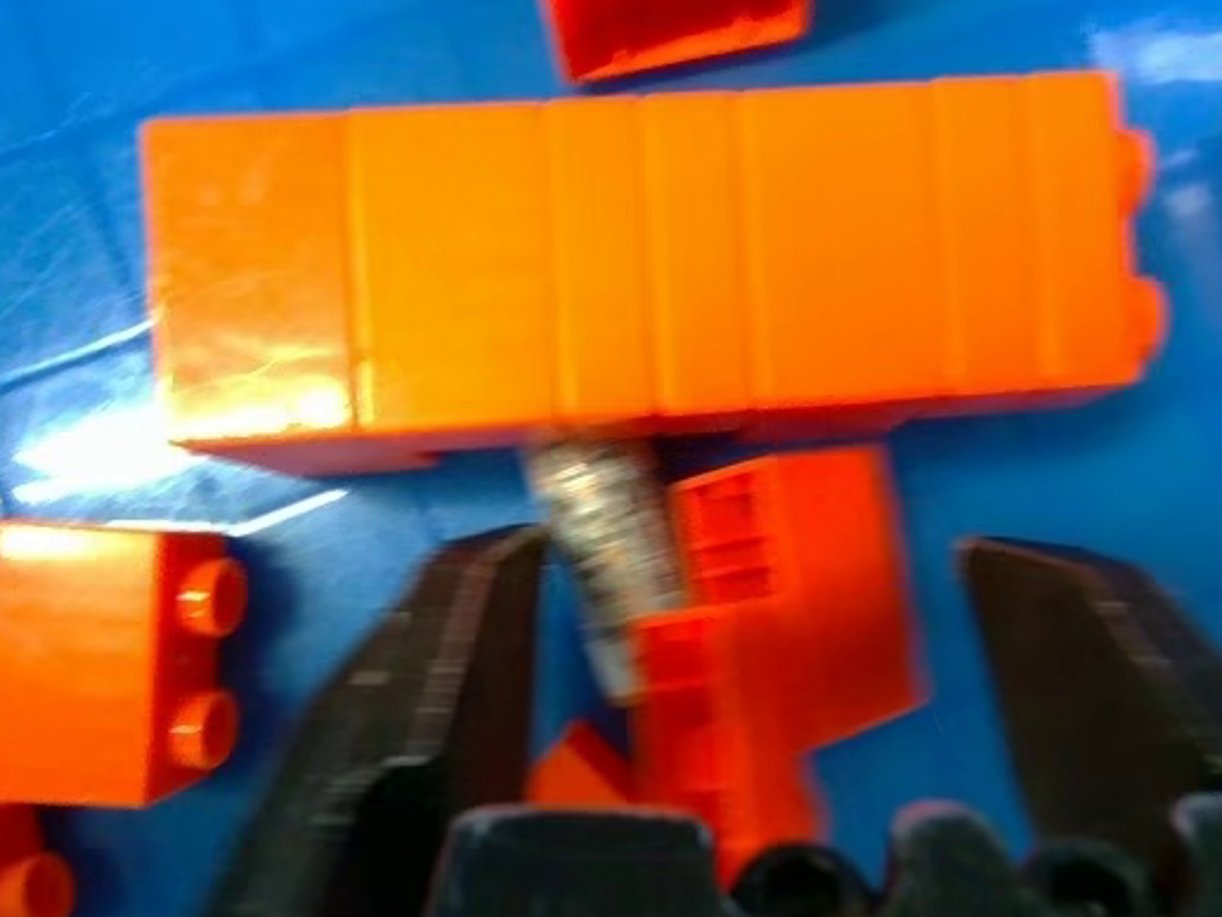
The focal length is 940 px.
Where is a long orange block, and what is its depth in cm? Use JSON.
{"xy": [632, 263], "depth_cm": 8.6}
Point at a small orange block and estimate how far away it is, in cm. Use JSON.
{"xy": [771, 606], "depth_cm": 9.5}
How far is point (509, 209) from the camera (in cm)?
8.6
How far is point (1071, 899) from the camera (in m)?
0.062
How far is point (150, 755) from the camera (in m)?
0.096
